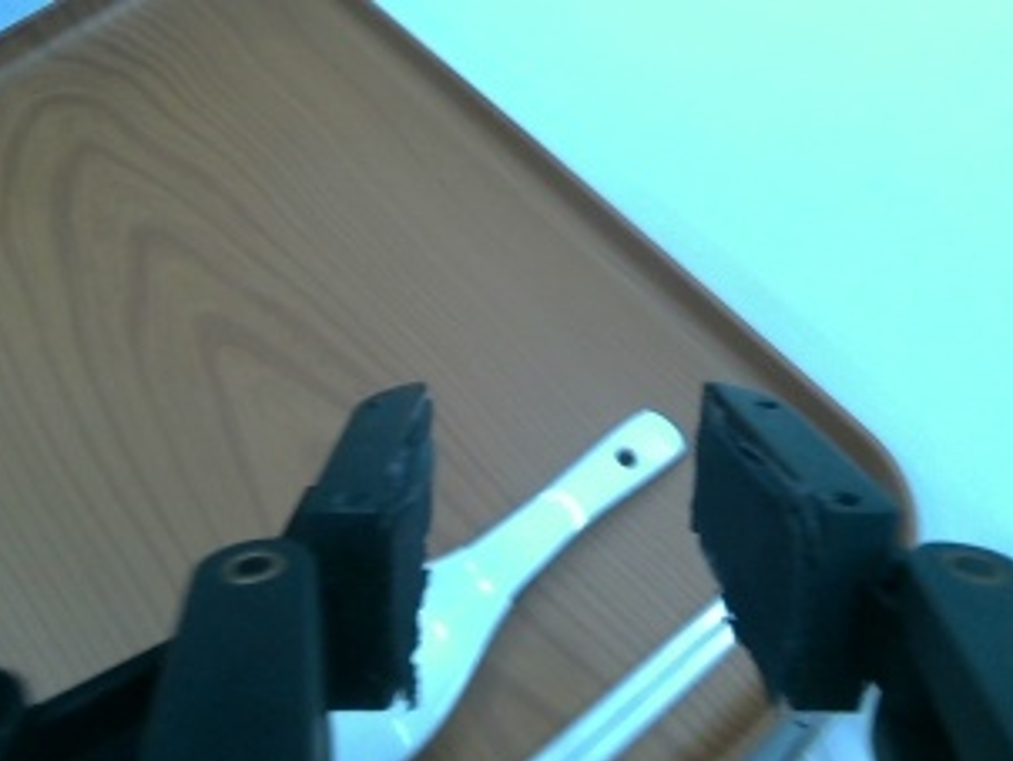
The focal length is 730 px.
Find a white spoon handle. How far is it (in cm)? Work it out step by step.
Location: (504, 558)
Endpoints: (477, 579), (676, 426)
Span in the image = √((676 − 477)² + (579 − 426)²) = 251 px
Physical span ≈ 7.2 cm
Distance from the camera = focal length × physical span / span in the image = 730 × 7.2 / 251 = 20.9 cm
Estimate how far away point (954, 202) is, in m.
0.242
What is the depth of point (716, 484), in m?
0.095
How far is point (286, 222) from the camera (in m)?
0.259
